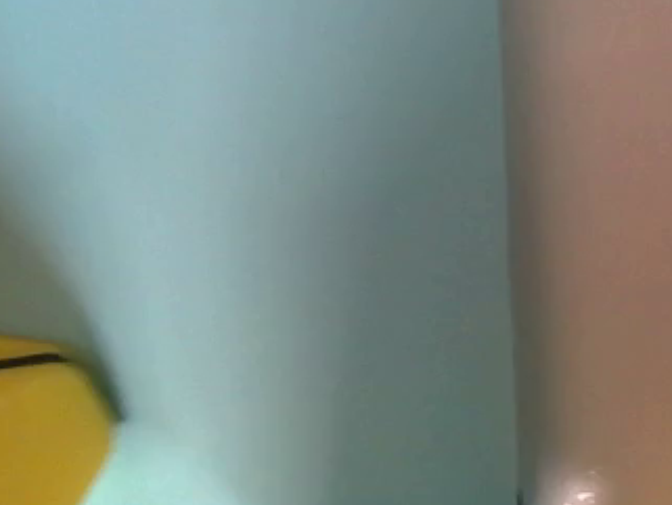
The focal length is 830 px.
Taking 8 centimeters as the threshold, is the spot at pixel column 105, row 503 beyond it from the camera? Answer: Yep.
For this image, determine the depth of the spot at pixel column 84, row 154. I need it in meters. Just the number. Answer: 0.116
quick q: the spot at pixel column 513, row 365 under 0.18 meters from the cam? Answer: Yep.
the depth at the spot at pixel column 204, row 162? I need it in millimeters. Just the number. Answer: 106
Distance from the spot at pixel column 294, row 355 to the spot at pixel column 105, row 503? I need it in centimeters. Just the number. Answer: 5.3
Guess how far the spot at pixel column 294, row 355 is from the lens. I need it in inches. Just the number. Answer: 4.3
